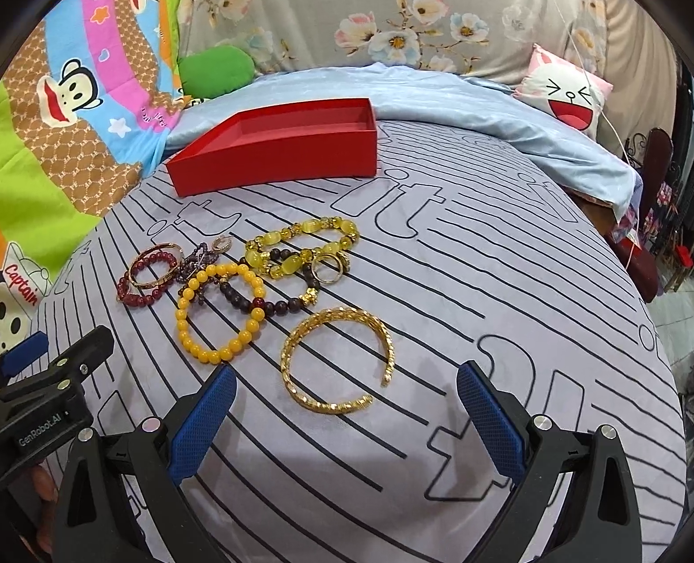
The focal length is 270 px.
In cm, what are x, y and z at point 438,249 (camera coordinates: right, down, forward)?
(6.6, -2.4, 19.0)

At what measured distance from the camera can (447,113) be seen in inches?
16.11

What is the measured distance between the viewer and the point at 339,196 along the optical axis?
0.24 metres

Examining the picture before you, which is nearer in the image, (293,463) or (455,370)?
(293,463)

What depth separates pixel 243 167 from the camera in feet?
0.84

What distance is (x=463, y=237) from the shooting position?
7.78 inches

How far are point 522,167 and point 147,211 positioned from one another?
0.51 m

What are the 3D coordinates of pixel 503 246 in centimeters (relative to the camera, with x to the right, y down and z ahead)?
(12.3, -2.8, 18.9)

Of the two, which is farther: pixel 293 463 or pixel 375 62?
pixel 375 62

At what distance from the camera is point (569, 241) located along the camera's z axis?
0.19 m

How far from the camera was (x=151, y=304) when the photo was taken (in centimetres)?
17.0

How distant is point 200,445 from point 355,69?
3.925 ft

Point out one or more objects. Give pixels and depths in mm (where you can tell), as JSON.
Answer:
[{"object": "light blue blanket", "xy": [456, 104], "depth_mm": 465}, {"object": "empty red box", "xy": [279, 143], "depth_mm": 239}, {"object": "gold open cuff", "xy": [340, 357], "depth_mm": 138}, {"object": "yellow bead bracelet", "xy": [192, 328]}, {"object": "pink cartoon pillow", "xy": [566, 95]}, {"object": "pale yellow stone bracelet", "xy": [301, 245]}]

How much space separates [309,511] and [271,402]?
0.188 feet

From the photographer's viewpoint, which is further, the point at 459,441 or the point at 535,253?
the point at 535,253

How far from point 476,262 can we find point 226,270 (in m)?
0.17

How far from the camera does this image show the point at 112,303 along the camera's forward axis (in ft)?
0.56

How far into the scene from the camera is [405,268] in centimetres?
17.9
